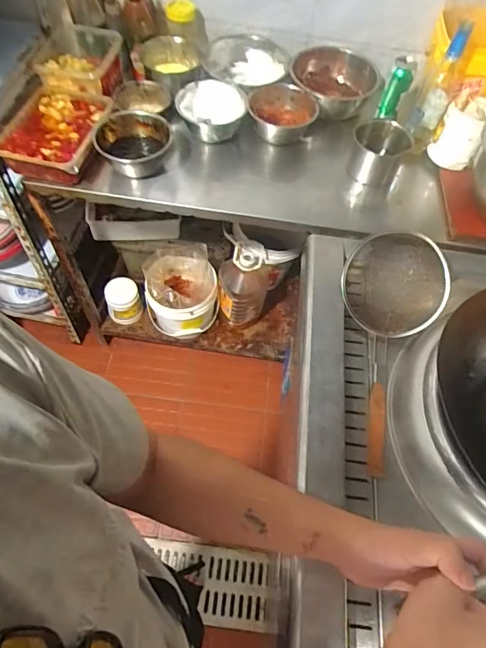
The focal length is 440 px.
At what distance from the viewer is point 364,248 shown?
946mm

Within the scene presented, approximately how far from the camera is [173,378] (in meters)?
1.721

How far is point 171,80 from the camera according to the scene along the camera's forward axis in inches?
46.01

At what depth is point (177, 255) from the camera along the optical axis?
4.985ft

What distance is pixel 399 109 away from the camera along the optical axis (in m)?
1.111

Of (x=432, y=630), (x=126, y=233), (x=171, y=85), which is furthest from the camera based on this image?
(x=126, y=233)

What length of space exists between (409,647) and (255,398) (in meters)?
1.302

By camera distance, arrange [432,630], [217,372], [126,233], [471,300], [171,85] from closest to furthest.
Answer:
[432,630]
[471,300]
[171,85]
[126,233]
[217,372]

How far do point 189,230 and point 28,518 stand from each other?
55.43 inches

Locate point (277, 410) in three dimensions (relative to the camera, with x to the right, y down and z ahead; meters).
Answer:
(0.126, 0.316, 1.595)

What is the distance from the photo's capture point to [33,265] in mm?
1345

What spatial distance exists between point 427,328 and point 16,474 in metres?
0.810

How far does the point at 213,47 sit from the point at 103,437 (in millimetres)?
1247

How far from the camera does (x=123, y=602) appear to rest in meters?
0.318

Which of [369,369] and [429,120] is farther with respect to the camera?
[429,120]

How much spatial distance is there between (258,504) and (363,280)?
652 millimetres

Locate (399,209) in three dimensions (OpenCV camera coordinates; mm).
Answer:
(386, -281, 1074)

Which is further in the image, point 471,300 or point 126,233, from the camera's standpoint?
point 126,233

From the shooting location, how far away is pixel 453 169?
1083 millimetres

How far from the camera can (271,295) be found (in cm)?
183.0

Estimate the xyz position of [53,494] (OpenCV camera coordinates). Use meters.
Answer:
(-0.116, 0.105, 0.267)

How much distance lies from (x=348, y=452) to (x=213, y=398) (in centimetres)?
93.1

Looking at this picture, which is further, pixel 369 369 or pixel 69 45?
pixel 69 45
